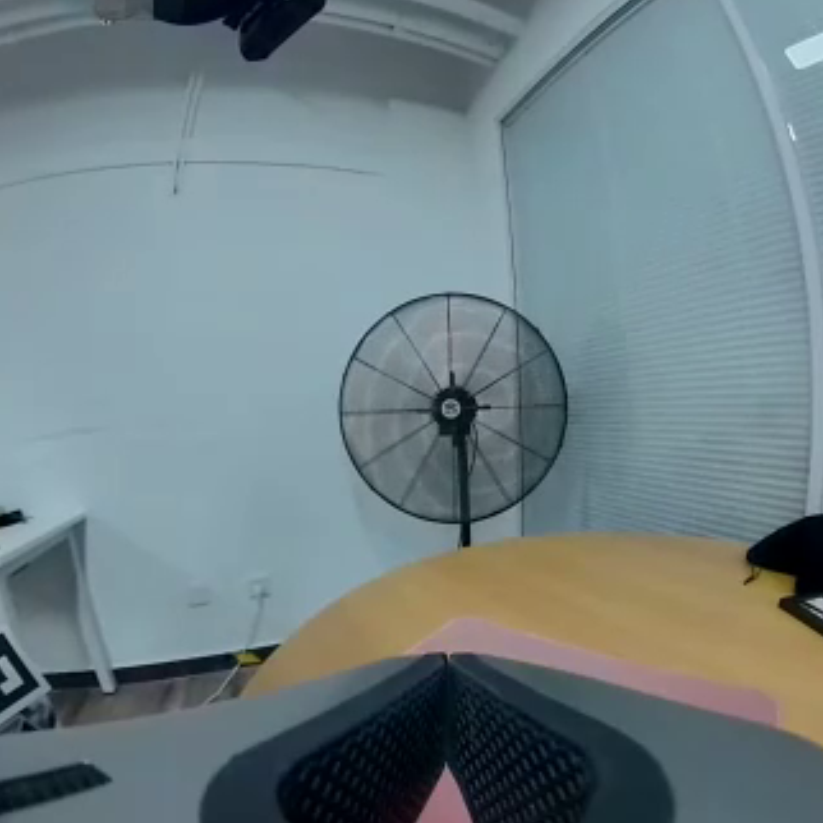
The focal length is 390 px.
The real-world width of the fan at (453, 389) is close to 28 inches.
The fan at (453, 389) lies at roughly 49 inches from the camera.
